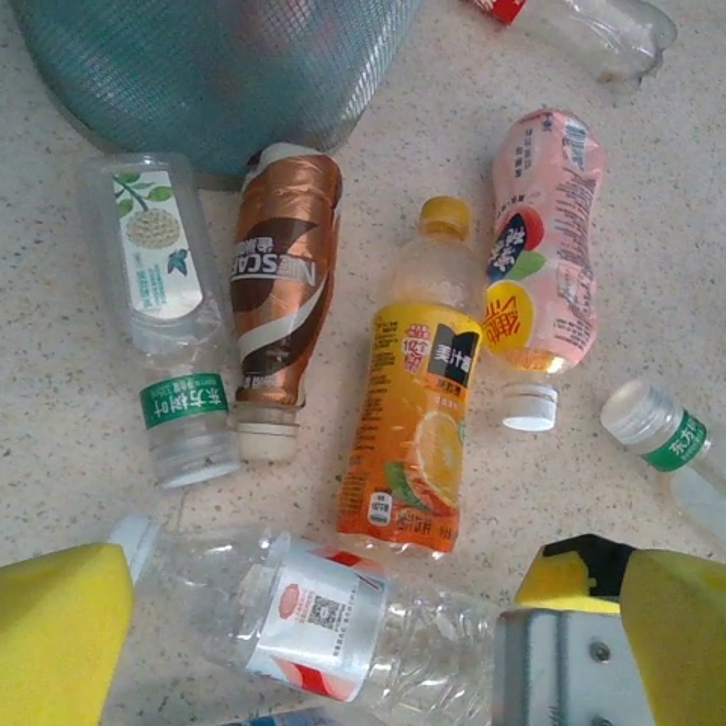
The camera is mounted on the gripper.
- For the brown bottle located at 279,295 to end up at the green-labelled bottle located at 162,324, does it shift right or left?
A. right B. left
- B.
- To reach the pink bottle located at 543,250 in this image, which way should the orange bottle located at 412,431 go vertically?
A. down B. up
- B.
- in this photo, which way does the pink bottle located at 543,250 have to slide to end up at the crushed bottle located at 322,607: right or left?
A. right B. left
- B.
